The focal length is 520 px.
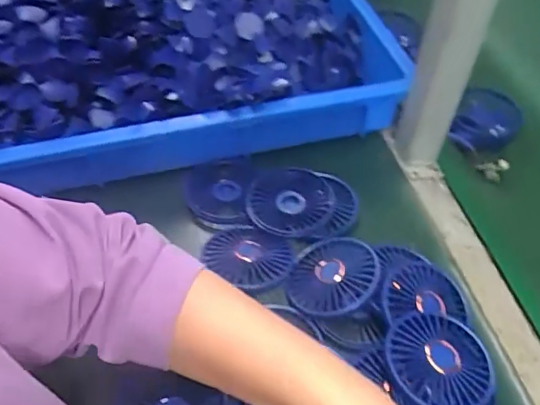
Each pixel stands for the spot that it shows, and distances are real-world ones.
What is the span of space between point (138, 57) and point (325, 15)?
24.3cm

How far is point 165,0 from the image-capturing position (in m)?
0.55

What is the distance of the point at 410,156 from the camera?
579 millimetres

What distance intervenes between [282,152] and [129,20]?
21.3cm

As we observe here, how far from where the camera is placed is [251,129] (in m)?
0.55

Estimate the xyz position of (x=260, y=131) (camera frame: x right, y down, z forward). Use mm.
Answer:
(-10, -77, 553)

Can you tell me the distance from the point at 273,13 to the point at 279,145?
0.494 ft

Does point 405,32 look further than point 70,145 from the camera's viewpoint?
Yes

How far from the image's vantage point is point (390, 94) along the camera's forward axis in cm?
54.9

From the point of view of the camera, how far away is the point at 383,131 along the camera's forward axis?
0.61m

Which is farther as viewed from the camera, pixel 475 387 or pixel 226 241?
pixel 226 241

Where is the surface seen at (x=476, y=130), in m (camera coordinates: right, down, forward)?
(0.243, -0.085, 0.595)

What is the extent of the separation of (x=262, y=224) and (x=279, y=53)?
0.644 ft

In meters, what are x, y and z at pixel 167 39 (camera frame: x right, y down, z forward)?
(-0.105, -0.169, 0.538)

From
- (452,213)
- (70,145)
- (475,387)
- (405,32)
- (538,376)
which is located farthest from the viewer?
(405,32)

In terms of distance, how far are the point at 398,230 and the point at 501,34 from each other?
0.32 meters

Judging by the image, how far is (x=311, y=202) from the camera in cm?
52.9

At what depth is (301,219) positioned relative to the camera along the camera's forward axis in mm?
517

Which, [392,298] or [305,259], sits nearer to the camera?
[392,298]

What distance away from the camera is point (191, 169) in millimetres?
570

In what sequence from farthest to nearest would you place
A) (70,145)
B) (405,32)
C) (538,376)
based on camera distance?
1. (405,32)
2. (70,145)
3. (538,376)

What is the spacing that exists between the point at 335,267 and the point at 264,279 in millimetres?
66

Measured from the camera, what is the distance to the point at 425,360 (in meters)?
0.40
